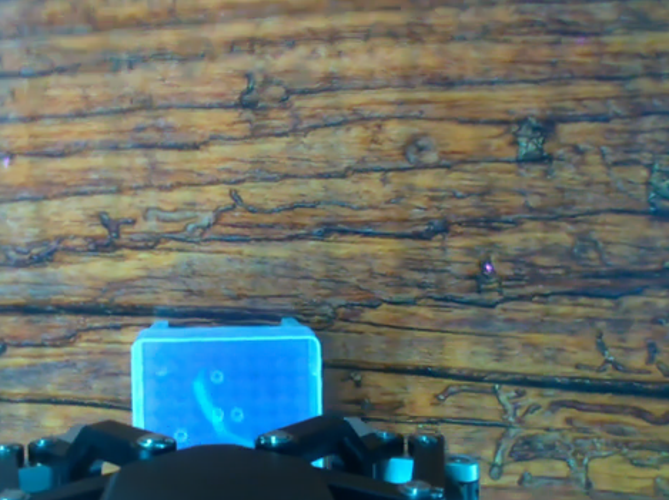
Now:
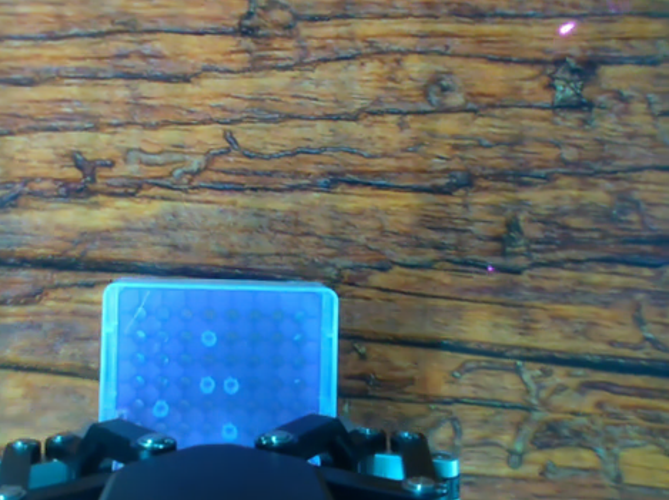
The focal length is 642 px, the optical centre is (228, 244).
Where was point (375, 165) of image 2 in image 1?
[363, 216]
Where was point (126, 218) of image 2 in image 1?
[147, 268]
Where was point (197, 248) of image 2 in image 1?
[209, 292]
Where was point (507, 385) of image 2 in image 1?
[486, 405]
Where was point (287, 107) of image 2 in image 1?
[284, 168]
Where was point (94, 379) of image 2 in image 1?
[124, 410]
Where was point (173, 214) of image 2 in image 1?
[187, 263]
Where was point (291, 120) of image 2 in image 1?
[288, 179]
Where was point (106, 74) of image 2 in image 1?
[126, 145]
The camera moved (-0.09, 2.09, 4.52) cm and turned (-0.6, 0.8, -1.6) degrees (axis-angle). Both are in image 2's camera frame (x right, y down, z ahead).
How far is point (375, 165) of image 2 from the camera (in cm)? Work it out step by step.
In image 1: (363, 216)
Lens distortion: small
Corrected for the turn = (363, 216) rotated by (0.6, -0.8, 1.6) degrees = (355, 213)
Shift in y = 213 - 165 = 48 px
Pixels from centre = 213 - 244 = -31 px
Depth = (focal length * move down - pixels from centre * move ahead) / shift = (642 * 2.09 - (-31) * 4.52) / 48 = (1341.78 - (-140.12)) / 48 = 1481.9 / 48 = 30.9 cm
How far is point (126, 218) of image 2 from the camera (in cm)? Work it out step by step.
In image 1: (147, 268)
Lens distortion: small
Corrected for the turn = (147, 268) rotated by (0.6, -0.8, 1.6) degrees = (137, 259)
Shift in y = 259 - 218 = 41 px
Pixels from centre = 259 - 244 = 15 px
Depth = (focal length * move down - pixels from centre * move ahead) / shift = (642 * 2.09 - 15 * 4.52) / 41 = (1341.78 - 67.8) / 41 = 1273.98 / 41 = 31.1 cm
